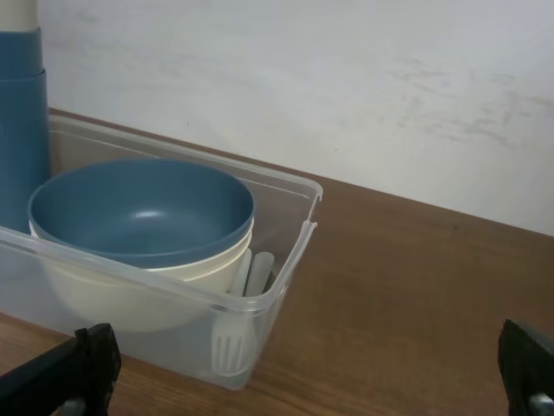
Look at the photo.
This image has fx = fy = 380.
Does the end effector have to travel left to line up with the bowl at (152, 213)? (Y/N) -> Y
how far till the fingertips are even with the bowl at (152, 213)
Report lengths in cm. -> 26.5 cm or so.
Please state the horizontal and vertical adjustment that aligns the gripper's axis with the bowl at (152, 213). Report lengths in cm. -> The gripper should go 14.8 cm left and 9.0 cm down.
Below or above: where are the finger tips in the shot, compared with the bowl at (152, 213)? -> In the shot, the finger tips are below the bowl at (152, 213).
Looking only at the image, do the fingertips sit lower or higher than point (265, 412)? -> The fingertips are higher in the image.
